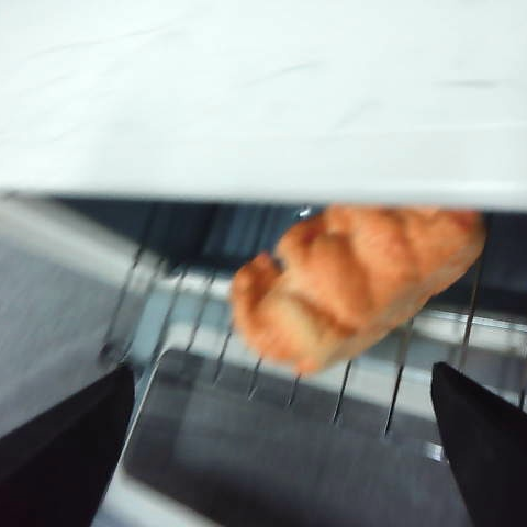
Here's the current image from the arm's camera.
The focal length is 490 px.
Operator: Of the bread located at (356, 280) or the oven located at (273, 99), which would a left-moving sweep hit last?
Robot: The oven.
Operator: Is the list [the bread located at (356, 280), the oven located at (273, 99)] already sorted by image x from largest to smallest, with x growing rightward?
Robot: Yes.
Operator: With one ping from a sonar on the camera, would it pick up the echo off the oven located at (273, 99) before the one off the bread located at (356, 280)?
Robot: Yes.
